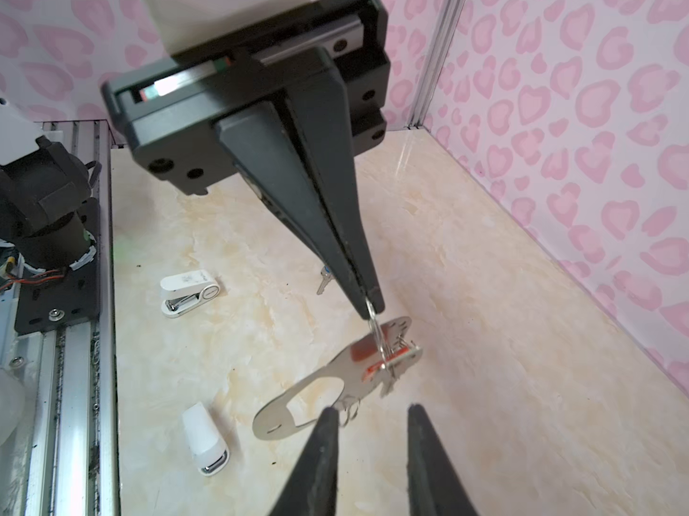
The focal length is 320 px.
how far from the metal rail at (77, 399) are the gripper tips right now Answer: Around 384 mm.
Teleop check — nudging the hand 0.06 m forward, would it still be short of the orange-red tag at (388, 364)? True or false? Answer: False.
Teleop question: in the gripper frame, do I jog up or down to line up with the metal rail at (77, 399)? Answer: Down.
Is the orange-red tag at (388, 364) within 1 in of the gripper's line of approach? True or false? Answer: True.
